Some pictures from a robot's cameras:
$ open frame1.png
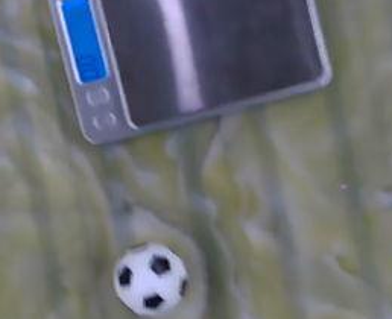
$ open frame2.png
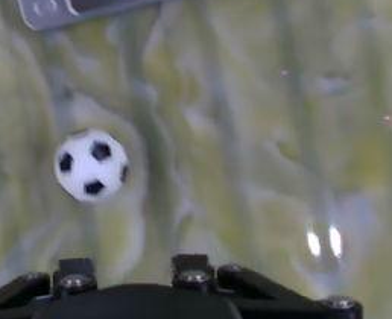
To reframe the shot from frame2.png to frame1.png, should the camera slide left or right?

Left.

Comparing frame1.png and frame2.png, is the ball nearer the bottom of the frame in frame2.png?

No.

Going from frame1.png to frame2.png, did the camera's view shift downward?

Yes.

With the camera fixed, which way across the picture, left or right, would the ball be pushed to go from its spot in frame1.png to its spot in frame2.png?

Left.

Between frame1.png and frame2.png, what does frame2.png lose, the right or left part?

Left.

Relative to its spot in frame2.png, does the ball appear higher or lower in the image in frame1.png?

Lower.

